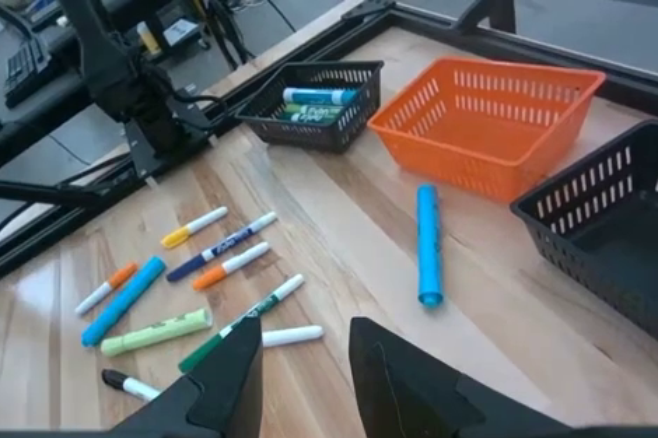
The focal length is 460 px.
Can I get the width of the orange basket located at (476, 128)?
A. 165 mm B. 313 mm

A. 165 mm

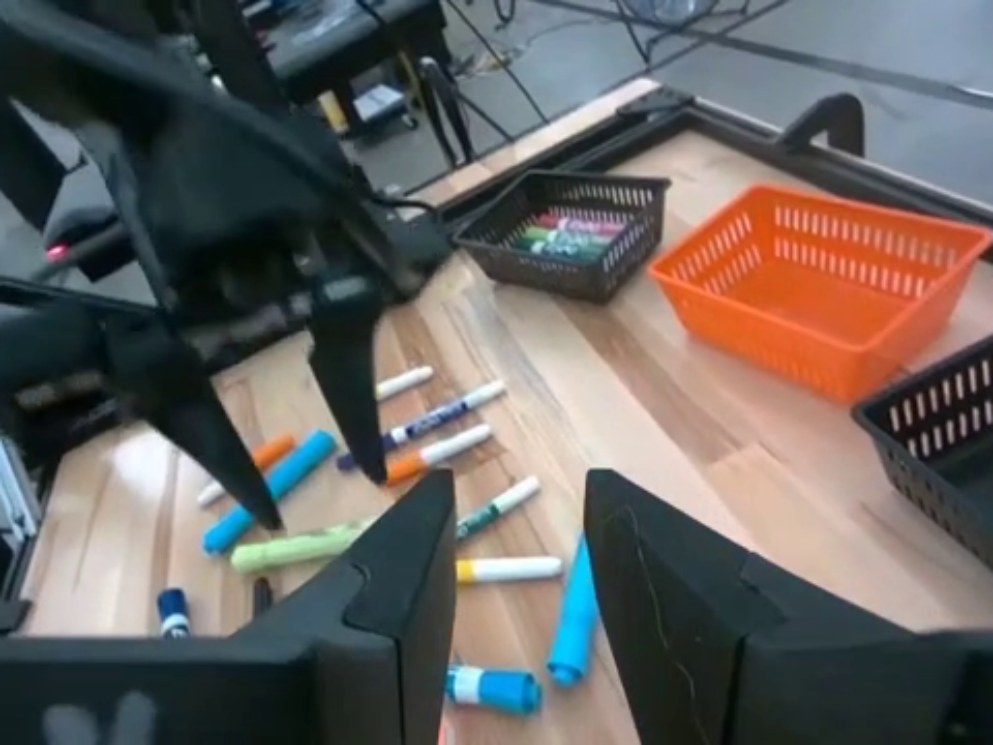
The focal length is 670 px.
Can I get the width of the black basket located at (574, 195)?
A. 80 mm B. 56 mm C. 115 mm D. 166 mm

D. 166 mm

